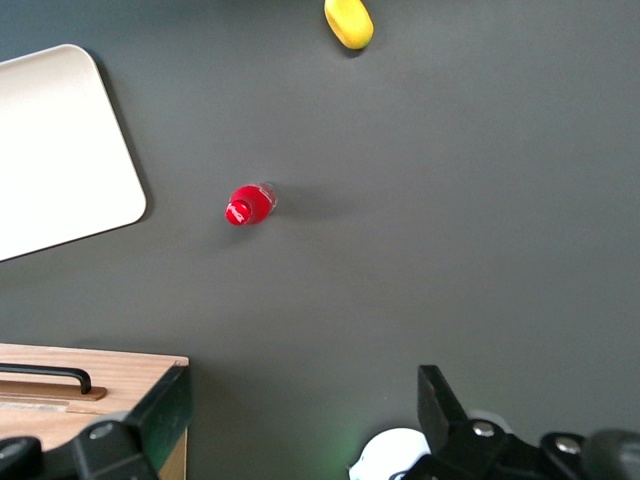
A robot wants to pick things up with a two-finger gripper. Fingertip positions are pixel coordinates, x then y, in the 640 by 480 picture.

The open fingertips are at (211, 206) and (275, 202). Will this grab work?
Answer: Yes

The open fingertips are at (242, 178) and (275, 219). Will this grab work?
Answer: No

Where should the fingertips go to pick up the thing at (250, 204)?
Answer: [[230, 186], [261, 229]]

